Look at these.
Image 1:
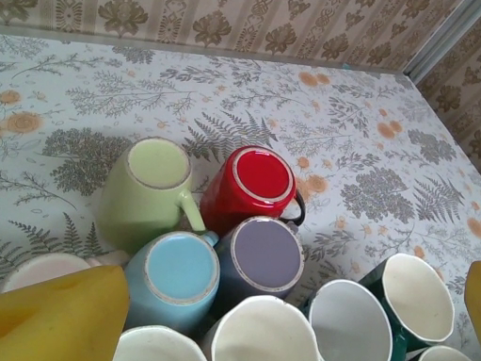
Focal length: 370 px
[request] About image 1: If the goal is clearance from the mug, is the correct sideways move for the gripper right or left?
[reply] right
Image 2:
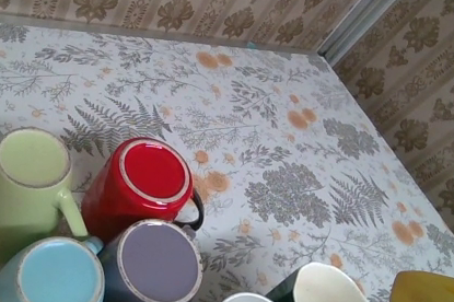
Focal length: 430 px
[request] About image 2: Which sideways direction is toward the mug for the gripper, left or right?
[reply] left
